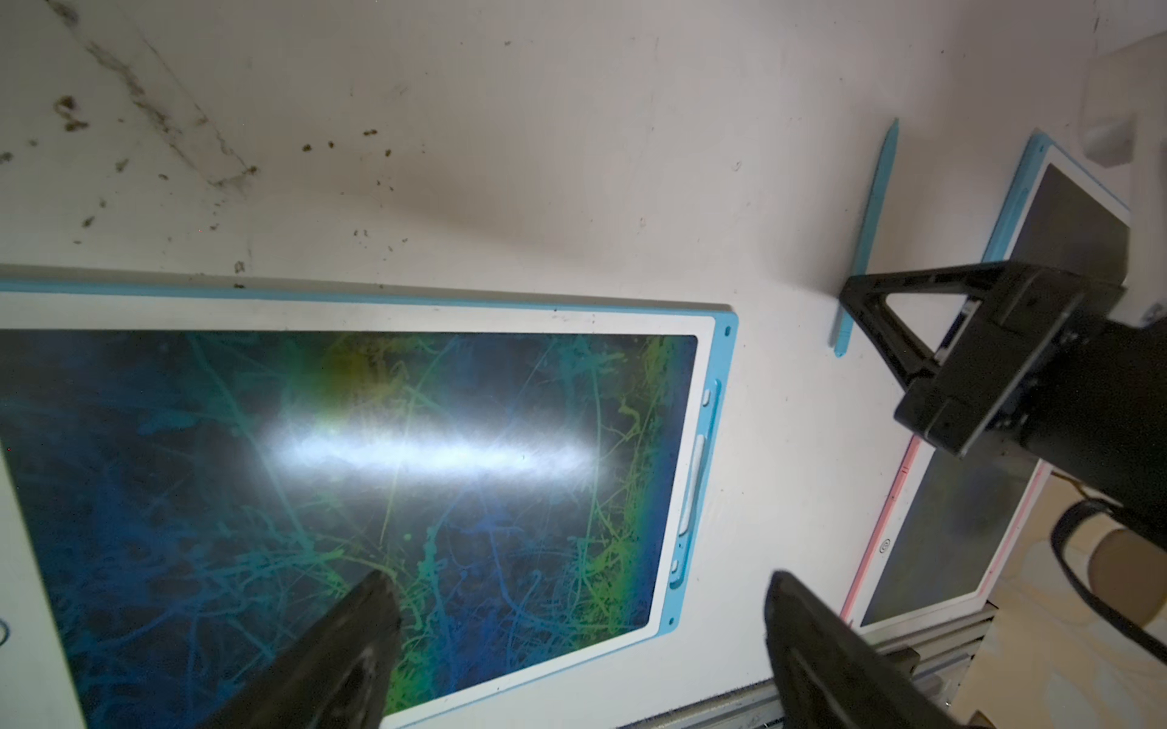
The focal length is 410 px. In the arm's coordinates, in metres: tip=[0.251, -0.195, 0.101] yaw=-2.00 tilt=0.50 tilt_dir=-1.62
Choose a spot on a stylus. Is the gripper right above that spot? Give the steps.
Stylus: at (873, 208)
Spot straight below the gripper: (487, 436)
Error right in the image ~ 0.220 m
Error up in the image ~ 0.086 m
Image right, in the arm's axes = (cos(yaw), sin(yaw)) = (cos(-2.00), sin(-2.00)) = (-0.416, -0.909)
Image up, in the arm's axes = (-sin(yaw), cos(yaw)) = (0.909, -0.416)
Move = error right * image right + error up * image up = 0.220 * (-0.416, -0.909) + 0.086 * (0.909, -0.416) = (-0.013, -0.236) m
Goal = tip + move = (0.251, -0.195) + (-0.013, -0.236) = (0.238, -0.431) m
Length of the move = sqrt((-0.013)**2 + (-0.236)**2) = 0.236 m
Lined up (within 0.02 m)? 0.236 >= 0.02, so no
